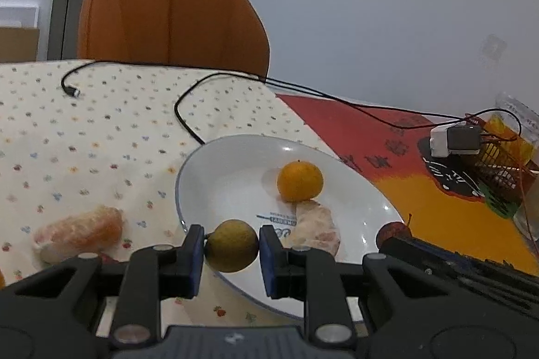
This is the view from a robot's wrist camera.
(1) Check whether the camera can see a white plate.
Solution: yep
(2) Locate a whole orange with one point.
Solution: (300,181)
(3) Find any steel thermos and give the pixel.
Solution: no steel thermos in view
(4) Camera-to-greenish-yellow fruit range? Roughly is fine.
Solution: 5 inches
